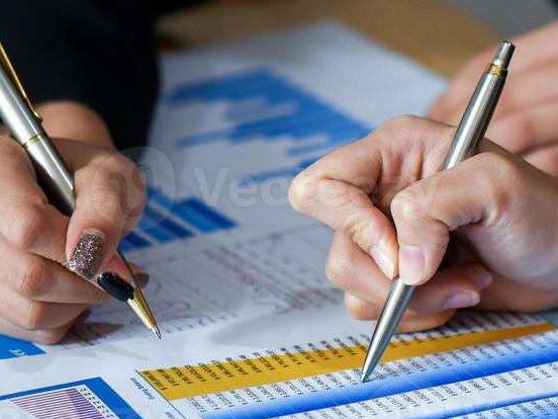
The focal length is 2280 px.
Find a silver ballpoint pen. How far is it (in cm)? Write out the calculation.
Location: (455, 155)
Opposite edges: (362, 381), (508, 42)
Size in the image = sqrt((508 - 362)^2 + (381 - 42)^2) = 369 px
Physical size ≈ 12.2 cm
Depth = focal length * physical size / size in the image = 2280 * 12.2 / 369 = 75.4 cm
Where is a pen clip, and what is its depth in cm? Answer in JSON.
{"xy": [9, 69], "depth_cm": 78.1}
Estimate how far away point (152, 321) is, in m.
0.76
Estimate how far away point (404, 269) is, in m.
0.74
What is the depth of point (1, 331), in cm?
76.2
